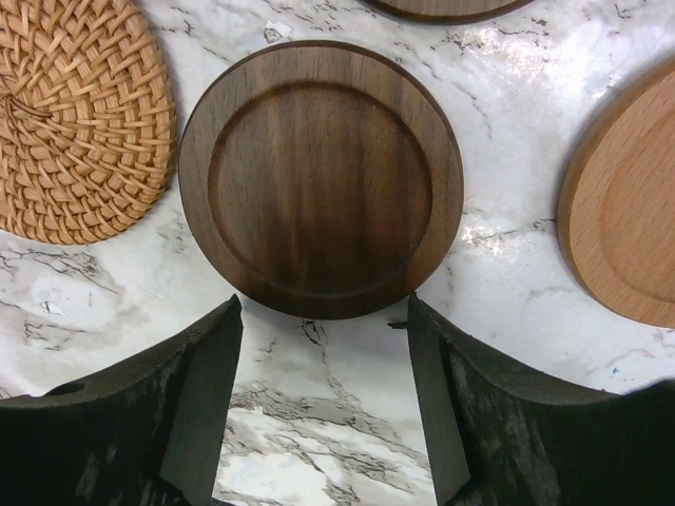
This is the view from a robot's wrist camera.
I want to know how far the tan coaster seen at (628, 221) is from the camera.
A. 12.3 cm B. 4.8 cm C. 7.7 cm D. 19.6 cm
A.
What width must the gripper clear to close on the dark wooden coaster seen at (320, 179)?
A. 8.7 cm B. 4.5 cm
A.
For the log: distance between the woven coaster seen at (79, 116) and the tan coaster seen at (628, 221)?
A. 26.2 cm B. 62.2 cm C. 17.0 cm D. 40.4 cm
C.
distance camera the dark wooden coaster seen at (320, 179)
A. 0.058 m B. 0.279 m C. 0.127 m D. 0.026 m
C.
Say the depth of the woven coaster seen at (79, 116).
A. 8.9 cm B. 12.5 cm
B.
